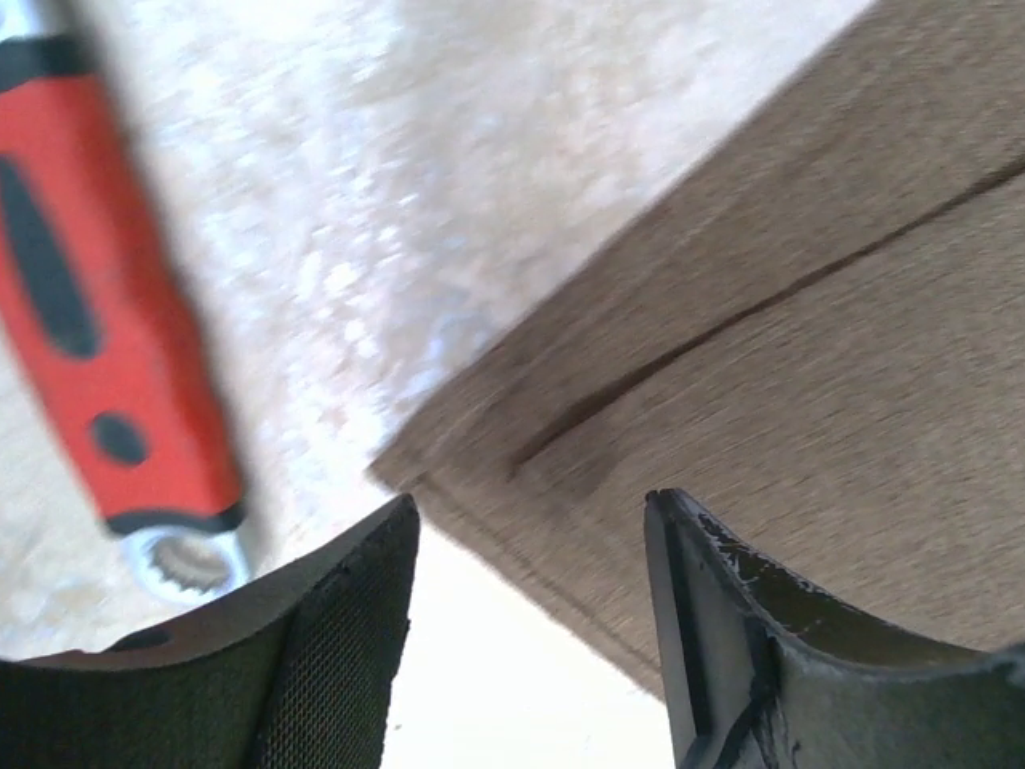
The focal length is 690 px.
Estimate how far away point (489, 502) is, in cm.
17.9
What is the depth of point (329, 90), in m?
0.131
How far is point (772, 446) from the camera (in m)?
0.171
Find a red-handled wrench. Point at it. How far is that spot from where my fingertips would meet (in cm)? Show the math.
Where the fingertips would meet: pixel (542, 507), depth ≈ 14.8 cm
Red-handled wrench: pixel (56, 217), depth ≈ 12.7 cm
Ahead = object depth - fingertip depth = 12.7 - 14.8 = -2.1 cm
Right of the fingertips ≈ -9.0 cm
Down from the fingertips ≈ -5.7 cm
Total distance = sqrt(ahead^2 + right^2 + down^2) = sqrt((-2.1)^2 + (-9.0)^2 + (-5.7)^2) = 10.9 cm
